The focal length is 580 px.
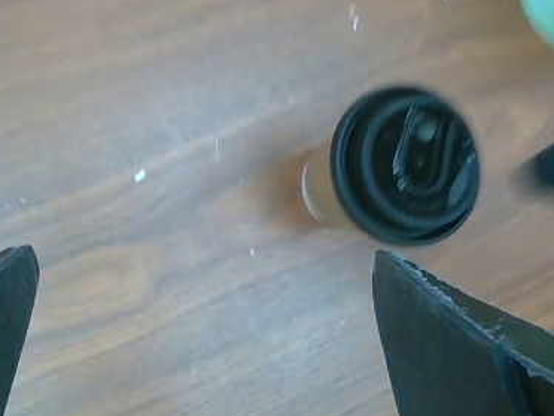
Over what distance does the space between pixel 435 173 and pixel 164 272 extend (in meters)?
0.176

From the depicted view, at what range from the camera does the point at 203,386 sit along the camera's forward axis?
14.64 inches

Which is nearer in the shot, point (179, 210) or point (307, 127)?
point (179, 210)

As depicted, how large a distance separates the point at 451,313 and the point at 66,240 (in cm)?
29.8

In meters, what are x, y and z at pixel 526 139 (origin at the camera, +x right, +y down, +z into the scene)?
(0.193, -0.054, 0.460)

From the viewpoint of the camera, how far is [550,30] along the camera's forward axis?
18.48 inches

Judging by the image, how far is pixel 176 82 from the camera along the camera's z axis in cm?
38.4

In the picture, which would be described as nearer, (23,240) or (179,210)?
(23,240)

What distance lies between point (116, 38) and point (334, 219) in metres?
0.187

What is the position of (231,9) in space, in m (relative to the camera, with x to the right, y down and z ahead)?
(-0.032, -0.140, 0.400)

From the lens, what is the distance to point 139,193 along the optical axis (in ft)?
1.215

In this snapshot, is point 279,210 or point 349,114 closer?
point 349,114

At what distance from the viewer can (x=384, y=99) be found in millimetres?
314

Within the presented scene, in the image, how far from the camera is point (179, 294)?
0.372 metres

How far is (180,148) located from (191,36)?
7.9 cm

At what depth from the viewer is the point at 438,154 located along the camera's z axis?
0.314 metres

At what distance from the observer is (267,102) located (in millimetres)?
401

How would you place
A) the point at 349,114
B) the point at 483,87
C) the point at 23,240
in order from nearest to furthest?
the point at 349,114
the point at 23,240
the point at 483,87

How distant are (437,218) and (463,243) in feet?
0.434

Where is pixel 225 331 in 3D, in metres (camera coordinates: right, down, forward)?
(-0.034, 0.079, 0.379)

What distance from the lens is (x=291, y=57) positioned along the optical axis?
410mm

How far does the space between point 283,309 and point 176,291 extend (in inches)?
2.85

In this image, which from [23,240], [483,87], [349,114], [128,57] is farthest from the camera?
[483,87]
